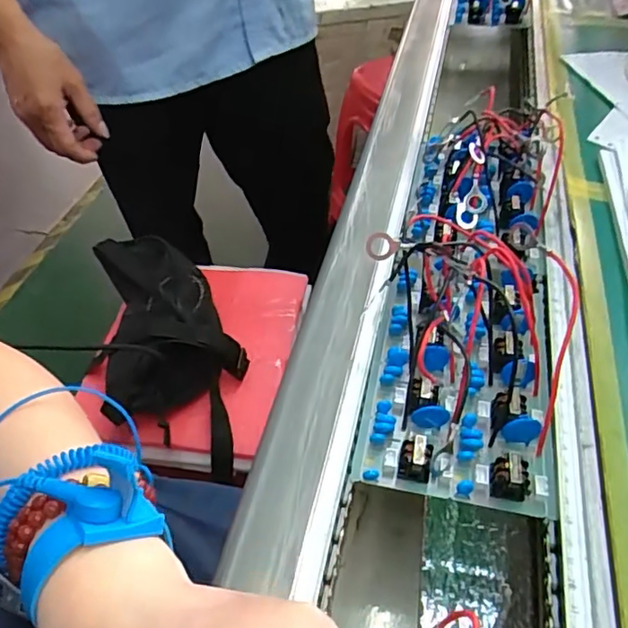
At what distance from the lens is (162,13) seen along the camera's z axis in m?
0.60

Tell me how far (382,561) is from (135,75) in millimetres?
600

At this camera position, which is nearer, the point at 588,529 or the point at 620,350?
the point at 588,529

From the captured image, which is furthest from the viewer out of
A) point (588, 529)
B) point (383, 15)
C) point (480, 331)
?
point (383, 15)

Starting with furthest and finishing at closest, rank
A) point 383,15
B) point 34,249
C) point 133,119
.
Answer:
point 34,249, point 383,15, point 133,119

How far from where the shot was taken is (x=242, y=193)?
3.313 ft

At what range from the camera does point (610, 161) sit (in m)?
0.45

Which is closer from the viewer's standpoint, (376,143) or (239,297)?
(376,143)

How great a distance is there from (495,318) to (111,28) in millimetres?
552

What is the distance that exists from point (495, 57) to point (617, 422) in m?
0.83

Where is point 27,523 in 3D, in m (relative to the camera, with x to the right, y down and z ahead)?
(-0.106, 0.078, 0.198)

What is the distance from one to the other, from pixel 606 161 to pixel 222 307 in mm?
482

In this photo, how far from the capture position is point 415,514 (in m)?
0.37

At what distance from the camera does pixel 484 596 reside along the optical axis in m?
0.33

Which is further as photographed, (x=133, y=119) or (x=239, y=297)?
(x=133, y=119)

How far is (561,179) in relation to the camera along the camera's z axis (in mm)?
416

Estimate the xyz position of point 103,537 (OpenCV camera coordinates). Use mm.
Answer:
(-74, 79, 188)

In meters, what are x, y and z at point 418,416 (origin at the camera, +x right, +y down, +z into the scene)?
(0.055, 0.054, 0.289)

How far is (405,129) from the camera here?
50.3 centimetres

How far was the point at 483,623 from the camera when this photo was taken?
317 mm

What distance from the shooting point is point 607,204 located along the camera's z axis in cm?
40.9

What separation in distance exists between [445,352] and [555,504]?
3.73 inches

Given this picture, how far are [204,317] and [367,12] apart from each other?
1157 mm
